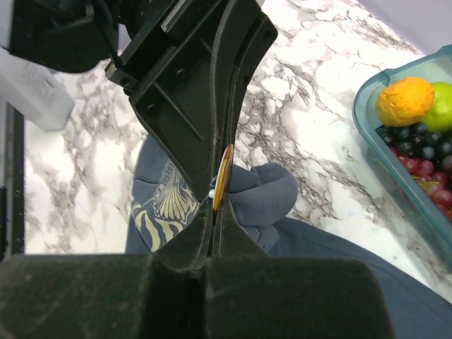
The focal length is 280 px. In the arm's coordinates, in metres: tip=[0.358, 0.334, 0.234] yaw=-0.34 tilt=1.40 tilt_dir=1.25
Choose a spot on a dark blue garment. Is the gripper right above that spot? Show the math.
Dark blue garment: at (413, 304)
Spot straight below the gripper: (216, 207)
Offset right in the picture ≈ 0.183 m
Offset up in the picture ≈ -0.034 m
Picture right, in the arm's axes = (cos(yaw), sin(yaw)) = (cos(-0.34), sin(-0.34)) = (0.943, -0.333)
Picture up, in the arm's axes = (-sin(yaw), cos(yaw)) = (0.333, 0.943)
Move = offset right × picture right + offset up × picture up = 0.183 × (0.943, -0.333) + (-0.034) × (0.333, 0.943) = (0.161, -0.093) m
New position = tip + move = (0.358, 0.334) + (0.161, -0.093) = (0.519, 0.241) m
Length of the move = √(0.161² + (-0.093)²) = 0.186 m
Lined up (within 0.02 m)? 0.186 ≥ 0.02, so no
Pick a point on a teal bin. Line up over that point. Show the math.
Teal bin: at (433, 67)
Spot straight below the gripper: (216, 207)
Offset right in the picture ≈ 0.271 m
Offset up in the picture ≈ 0.247 m
Picture right, in the arm's axes = (cos(yaw), sin(yaw)) = (cos(-0.34), sin(-0.34)) = (0.943, -0.333)
Picture up, in the arm's axes = (-sin(yaw), cos(yaw)) = (0.333, 0.943)
Move = offset right × picture right + offset up × picture up = 0.271 × (0.943, -0.333) + 0.247 × (0.333, 0.943) = (0.338, 0.143) m
New position = tip + move = (0.358, 0.334) + (0.338, 0.143) = (0.696, 0.477) m
Length of the move = √(0.338² + 0.143²) = 0.367 m
Lined up before moving (within 0.02 m)? 0.367 ≥ 0.02, so no
